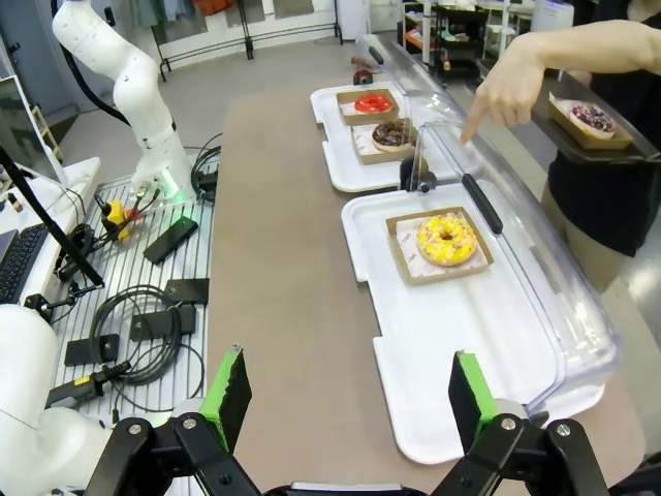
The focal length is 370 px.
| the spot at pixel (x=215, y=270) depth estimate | 62.8 cm |
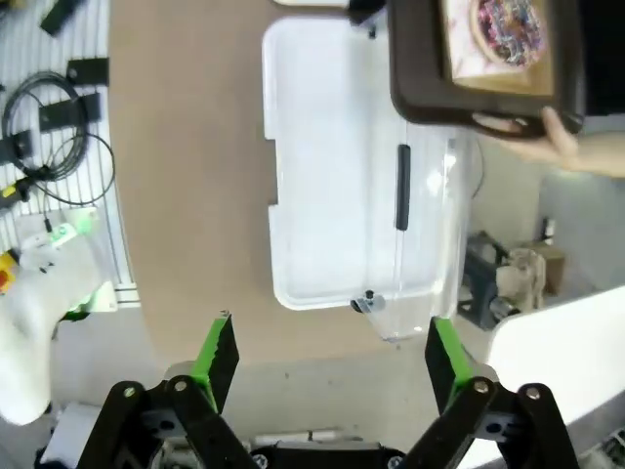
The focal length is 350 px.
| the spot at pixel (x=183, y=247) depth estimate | 54.6 cm |
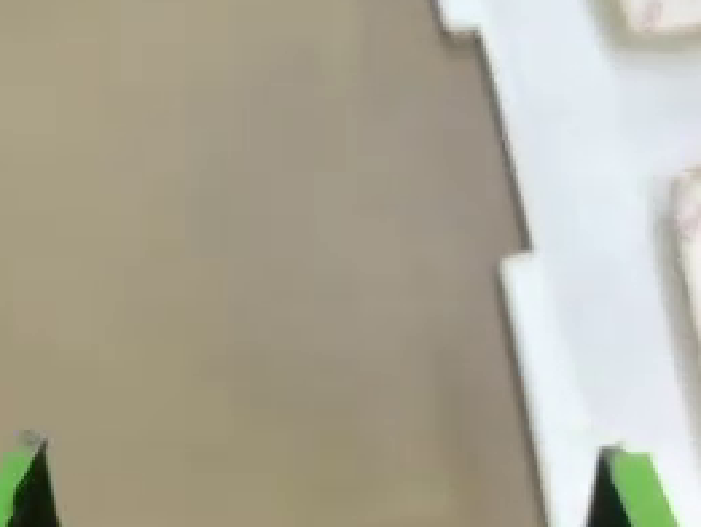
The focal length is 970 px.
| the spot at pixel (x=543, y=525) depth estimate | 40.1 cm |
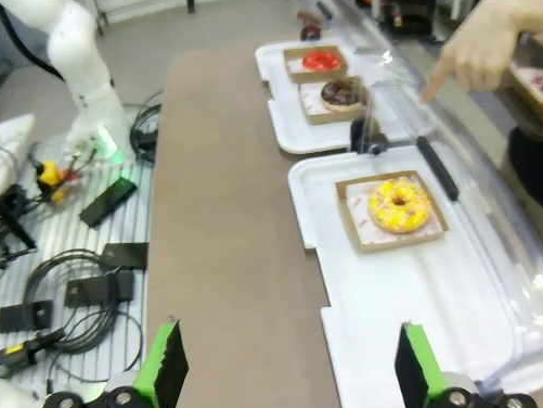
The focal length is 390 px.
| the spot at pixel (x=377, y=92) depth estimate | 60.2 cm |
